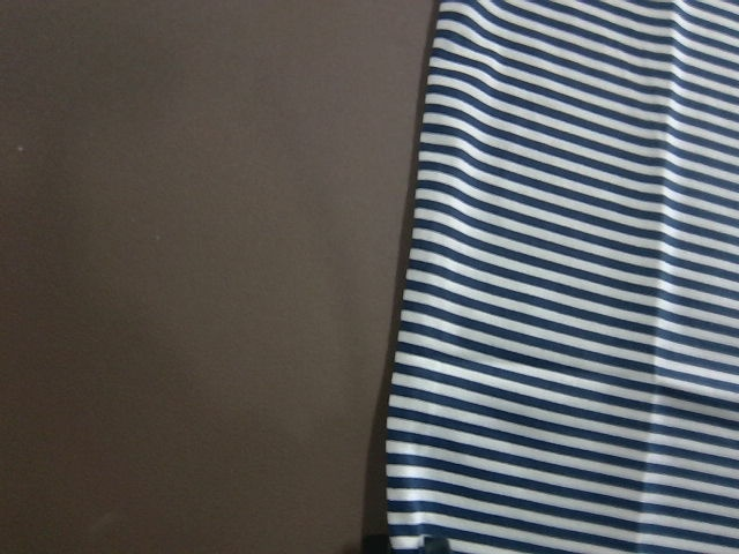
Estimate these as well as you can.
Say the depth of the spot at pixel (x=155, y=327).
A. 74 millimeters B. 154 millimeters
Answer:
B
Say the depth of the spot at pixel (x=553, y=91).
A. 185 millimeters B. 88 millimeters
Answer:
A
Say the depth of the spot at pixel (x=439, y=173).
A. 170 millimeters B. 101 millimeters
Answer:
A
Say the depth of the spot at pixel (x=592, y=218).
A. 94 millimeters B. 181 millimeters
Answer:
B
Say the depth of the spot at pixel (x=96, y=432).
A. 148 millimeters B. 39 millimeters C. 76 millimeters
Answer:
A
